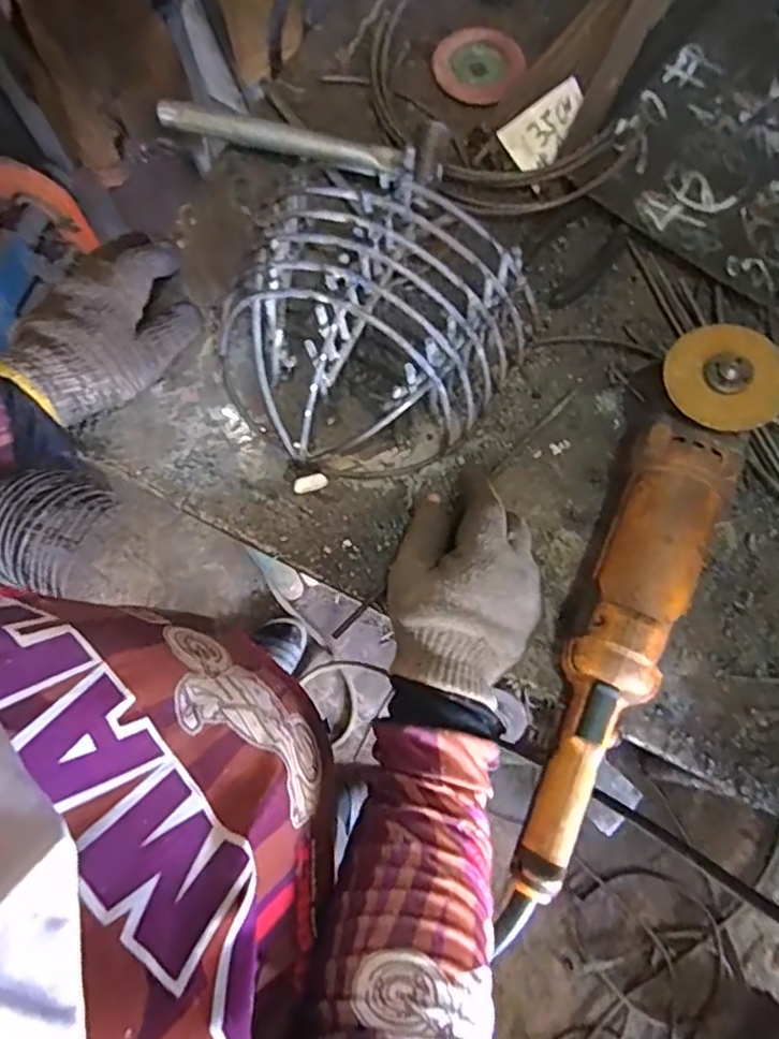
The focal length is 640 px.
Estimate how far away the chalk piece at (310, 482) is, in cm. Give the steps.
Edges: (292, 489), (328, 479)
Real size ≈ 2.8 cm
Apparent size = √((328 - 292)² + (489 - 479)²) = 37 px
Depth = focal length · real size / apparent size = 640 · 2.8 / 37 = 48.4 cm
